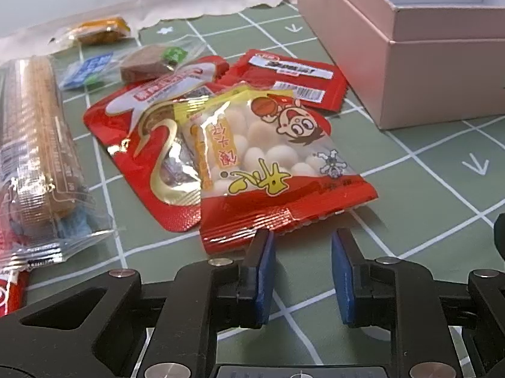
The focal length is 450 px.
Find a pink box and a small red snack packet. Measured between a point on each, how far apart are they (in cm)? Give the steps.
Pink box: pixel (436, 30), depth ≈ 21.1 cm
Small red snack packet: pixel (316, 84), depth ≈ 27.1 cm
Gap across the image ≈ 6.1 cm
Depth gap = 27.1 − 21.1 = 6.0 cm
Straight-line distance = √(gap across the image² + depth gap²) = √(6.1² + 6.0²) = 8.6 cm
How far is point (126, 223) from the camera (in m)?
0.18
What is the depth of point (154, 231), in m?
0.18
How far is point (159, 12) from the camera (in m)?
0.38
